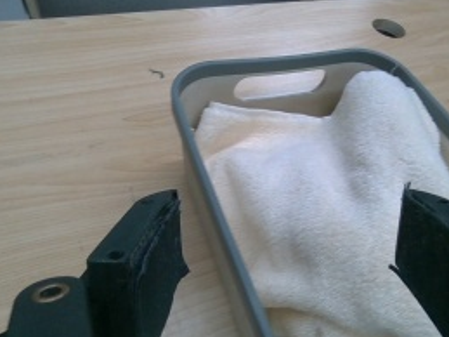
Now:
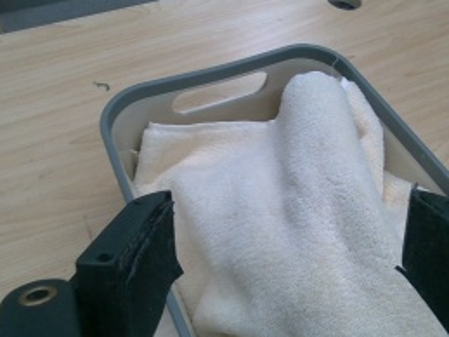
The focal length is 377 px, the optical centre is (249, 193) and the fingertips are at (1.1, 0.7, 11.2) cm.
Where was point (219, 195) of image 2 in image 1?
[278, 173]
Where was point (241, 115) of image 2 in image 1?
[297, 109]
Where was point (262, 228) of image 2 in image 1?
[328, 201]
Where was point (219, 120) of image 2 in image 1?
[276, 110]
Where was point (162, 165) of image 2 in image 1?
[217, 145]
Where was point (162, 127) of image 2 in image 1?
[223, 107]
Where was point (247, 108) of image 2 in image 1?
[302, 104]
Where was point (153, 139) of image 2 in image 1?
[213, 118]
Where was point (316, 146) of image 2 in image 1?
[386, 131]
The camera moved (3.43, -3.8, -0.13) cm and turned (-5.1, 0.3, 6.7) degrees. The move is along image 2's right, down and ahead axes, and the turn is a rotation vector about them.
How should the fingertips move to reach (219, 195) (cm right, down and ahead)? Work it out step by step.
Same point in image 1: (278, 173)
Lens distortion: small
Corrected for the turn = (278, 173) rotated by (5.1, -0.3, -6.7) degrees = (272, 136)
Disparity in y = 136 − 195 = -59 px
Pixels from centre = 136 − 193 = -57 px
Depth = (focal length × move down − pixels from centre × move ahead) ÷ disparity = (377 × (-3.8) − (-57) × (-0.13)) ÷ (-59) = (-1432.6 − 7.41) ÷ (-59) = -1440.01 ÷ (-59) = 24.4 cm
Right of the camera = (x − centre x) × depth ÷ focal length = (219 − 249) × 24.4 ÷ 377 = -1.9 cm
Down from the camera = (y − centre y) × depth ÷ focal length = (195 − 193) × 24.4 ÷ 377 = 0.1 cm
From the fingertips = (right, down, depth) − fingertips = (-1.9, 0.1, 24.4) − (1.1, 0.7, 11.2) = (-3.0, -0.6, 13.2) cm
Is that point where the fingertips would close? no
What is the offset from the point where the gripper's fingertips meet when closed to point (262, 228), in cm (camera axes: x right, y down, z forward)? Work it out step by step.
Same point in image 1: (328, 201)
Lens distortion: small
Corrected for the turn = (328, 201) rotated by (5.1, -0.3, -6.7) degrees = (325, 158)
Disparity in y = 158 − 228 = -70 px
Pixels from centre = 158 − 193 = -35 px
Depth = (focal length × move down − pixels from centre × move ahead) ÷ disparity = (377 × (-3.8) − (-35) × (-0.13)) ÷ (-70) = (-1432.6 − 4.55) ÷ (-70) = -1437.15 ÷ (-70) = 20.5 cm
Right of the camera = (x − centre x) × depth ÷ focal length = (262 − 249) × 20.5 ÷ 377 = 0.7 cm
Down from the camera = (y − centre y) × depth ÷ focal length = (228 − 193) × 20.5 ÷ 377 = 1.9 cm
From the fingertips = (right, down, depth) − fingertips = (0.7, 1.9, 20.5) − (1.1, 0.7, 11.2) = (-0.4, 1.2, 9.3) cm
Is that point where the fingertips would close? no
